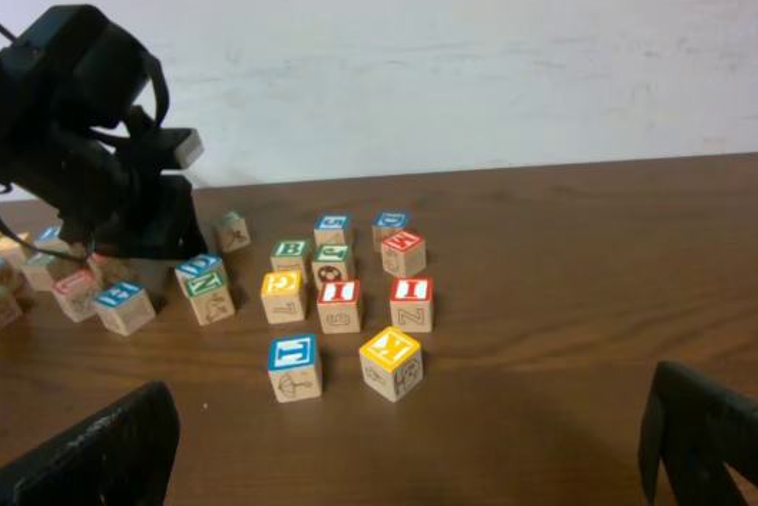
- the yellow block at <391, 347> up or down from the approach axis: down
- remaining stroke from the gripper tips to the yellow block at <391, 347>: 18 cm
